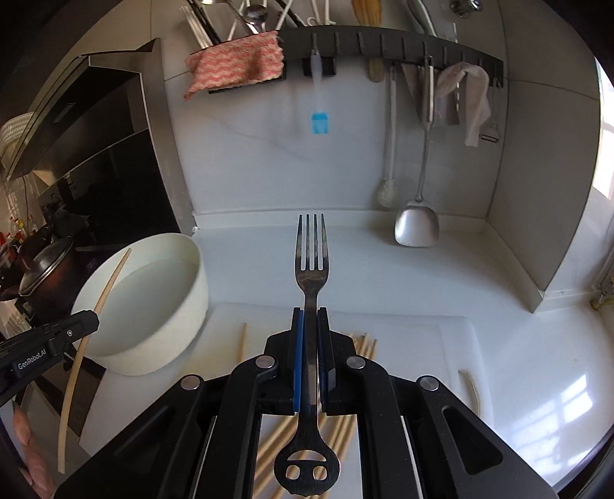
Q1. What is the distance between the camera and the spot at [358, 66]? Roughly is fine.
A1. 31 centimetres

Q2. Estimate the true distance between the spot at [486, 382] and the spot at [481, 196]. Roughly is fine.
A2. 42 centimetres

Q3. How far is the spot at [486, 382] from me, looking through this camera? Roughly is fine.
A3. 21 centimetres

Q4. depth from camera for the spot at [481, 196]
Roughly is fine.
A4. 43 centimetres

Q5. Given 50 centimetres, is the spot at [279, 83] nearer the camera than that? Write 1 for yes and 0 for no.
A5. 1

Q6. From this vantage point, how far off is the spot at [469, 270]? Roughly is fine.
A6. 38 centimetres

